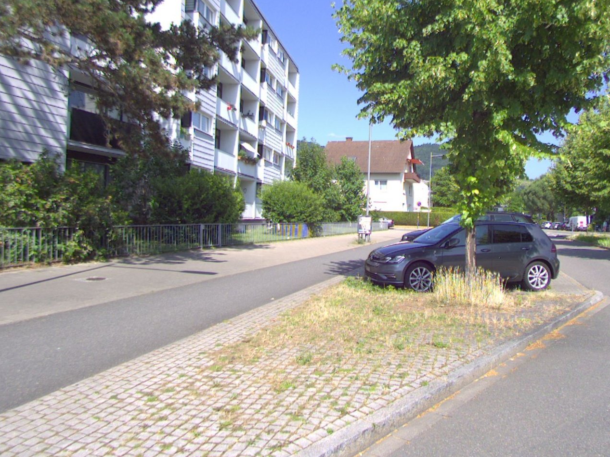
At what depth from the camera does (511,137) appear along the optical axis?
253 inches

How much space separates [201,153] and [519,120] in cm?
1862

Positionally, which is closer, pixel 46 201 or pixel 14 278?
pixel 14 278

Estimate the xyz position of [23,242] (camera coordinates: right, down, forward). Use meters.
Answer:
(-5.64, 0.26, 9.85)

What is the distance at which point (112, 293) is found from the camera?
7.73 meters

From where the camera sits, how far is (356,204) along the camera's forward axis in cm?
4285

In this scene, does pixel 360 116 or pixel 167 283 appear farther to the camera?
pixel 167 283

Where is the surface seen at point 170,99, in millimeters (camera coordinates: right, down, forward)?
(-2991, -2761, 10667)

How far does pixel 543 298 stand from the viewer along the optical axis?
8.15m

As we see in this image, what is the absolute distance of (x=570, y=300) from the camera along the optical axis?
26.2ft

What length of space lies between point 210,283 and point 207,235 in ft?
26.1

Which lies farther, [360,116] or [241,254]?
[241,254]

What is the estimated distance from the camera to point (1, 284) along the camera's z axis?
7.88 meters

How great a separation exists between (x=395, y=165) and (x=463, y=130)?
55.1m

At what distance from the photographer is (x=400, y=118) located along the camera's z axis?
7615mm

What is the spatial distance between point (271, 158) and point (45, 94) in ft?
68.4

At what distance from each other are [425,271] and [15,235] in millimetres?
8323

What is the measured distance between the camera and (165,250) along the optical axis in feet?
46.1

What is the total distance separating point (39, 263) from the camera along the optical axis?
32.8ft

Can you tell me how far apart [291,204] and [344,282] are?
1456 centimetres

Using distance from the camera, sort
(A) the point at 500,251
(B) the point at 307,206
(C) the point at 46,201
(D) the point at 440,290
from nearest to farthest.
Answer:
(D) the point at 440,290 < (A) the point at 500,251 < (C) the point at 46,201 < (B) the point at 307,206

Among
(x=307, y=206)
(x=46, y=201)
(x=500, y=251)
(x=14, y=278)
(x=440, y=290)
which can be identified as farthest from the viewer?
(x=307, y=206)

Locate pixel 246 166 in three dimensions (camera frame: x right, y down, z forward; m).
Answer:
(-3.74, -3.83, 30.70)
